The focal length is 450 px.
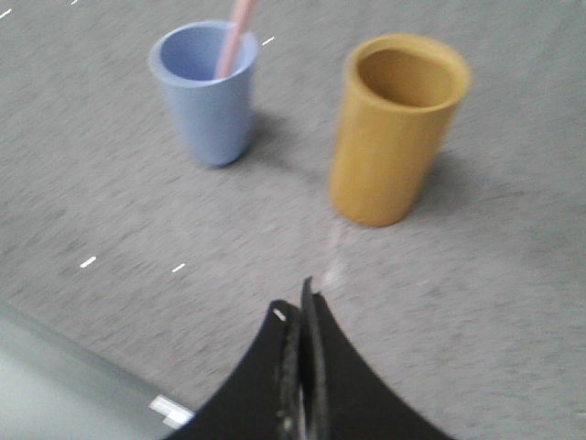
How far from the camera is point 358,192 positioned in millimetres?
359

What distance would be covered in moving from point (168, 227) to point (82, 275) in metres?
0.075

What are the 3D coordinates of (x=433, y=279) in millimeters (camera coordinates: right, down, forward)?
(115, 56, 363)

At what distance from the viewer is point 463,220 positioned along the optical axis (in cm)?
39.7

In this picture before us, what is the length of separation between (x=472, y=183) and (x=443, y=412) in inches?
8.24

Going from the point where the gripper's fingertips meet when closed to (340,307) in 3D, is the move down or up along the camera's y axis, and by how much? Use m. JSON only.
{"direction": "down", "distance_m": 0.044}

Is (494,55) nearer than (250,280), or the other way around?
(250,280)

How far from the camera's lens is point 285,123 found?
465 millimetres

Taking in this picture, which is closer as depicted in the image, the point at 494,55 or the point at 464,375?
the point at 464,375

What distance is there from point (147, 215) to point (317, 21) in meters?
0.338

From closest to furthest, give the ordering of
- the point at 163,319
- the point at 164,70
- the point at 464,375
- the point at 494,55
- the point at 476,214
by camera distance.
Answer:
1. the point at 464,375
2. the point at 163,319
3. the point at 164,70
4. the point at 476,214
5. the point at 494,55

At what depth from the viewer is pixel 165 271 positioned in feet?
1.194

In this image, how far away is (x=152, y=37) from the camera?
1.802 feet

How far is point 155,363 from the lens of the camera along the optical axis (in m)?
0.321

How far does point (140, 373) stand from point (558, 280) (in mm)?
329

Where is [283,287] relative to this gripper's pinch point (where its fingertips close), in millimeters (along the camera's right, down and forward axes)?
(-8, 30, 240)

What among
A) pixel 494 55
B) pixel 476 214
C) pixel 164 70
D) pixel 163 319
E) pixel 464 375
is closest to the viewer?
pixel 464 375

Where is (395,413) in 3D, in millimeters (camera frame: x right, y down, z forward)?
(15, 30, 66)

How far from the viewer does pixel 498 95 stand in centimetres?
49.4

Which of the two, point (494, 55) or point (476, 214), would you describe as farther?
point (494, 55)

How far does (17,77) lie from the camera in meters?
0.502

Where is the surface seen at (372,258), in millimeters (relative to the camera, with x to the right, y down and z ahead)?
(68, 40, 373)

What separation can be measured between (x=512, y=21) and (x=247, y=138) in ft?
1.288

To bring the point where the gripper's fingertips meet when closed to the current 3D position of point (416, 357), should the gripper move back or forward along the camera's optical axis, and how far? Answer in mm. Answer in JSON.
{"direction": "forward", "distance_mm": 209}

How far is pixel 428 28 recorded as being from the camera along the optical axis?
564 mm

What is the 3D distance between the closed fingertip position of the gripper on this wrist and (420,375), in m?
0.236
